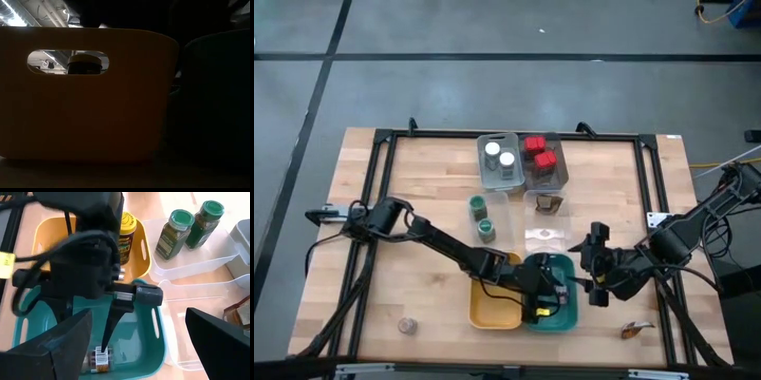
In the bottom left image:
Depth of the yellow tray at pixel [49, 230] from the viewer? Report lengths in cm. No need to be exact. -> 34 centimeters.
Depth of the teal tray at pixel [150, 349] from the viewer? Report lengths in cm. No need to be exact. -> 29 centimeters.
Depth of the small barcoded jar at pixel [97, 360] from the viewer? Report lengths in cm. No need to be exact. -> 28 centimeters.
Depth of the point at [144, 214] from the viewer? Report lengths in cm. No need to be exact. -> 47 centimeters.
Depth of the yellow jar at pixel [125, 236] from the viewer? Report lengths in cm. No need to be exact. -> 30 centimeters.
Depth of the point at [208, 317] from the viewer? Report lengths in cm. No need to be exact. -> 9 centimeters.
